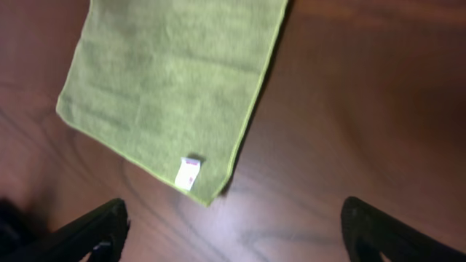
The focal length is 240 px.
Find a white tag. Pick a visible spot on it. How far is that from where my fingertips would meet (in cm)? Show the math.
Where the fingertips would meet: at (230, 216), depth ~ 9.5 cm
White tag: at (190, 167), depth ~ 26.0 cm
Ahead = object depth - fingertip depth = 26.0 - 9.5 = 16.5 cm
Right of the fingertips ~ -4.4 cm
Down from the fingertips ~ 0.7 cm
Total distance = sqrt(ahead**2 + right**2 + down**2) = sqrt(16.5**2 + (-4.4)**2 + 0.7**2) = 17.1 cm
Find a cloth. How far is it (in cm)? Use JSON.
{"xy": [170, 62], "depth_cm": 28.7}
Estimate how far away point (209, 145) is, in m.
0.26
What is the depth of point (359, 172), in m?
0.20
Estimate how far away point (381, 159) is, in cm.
19.2
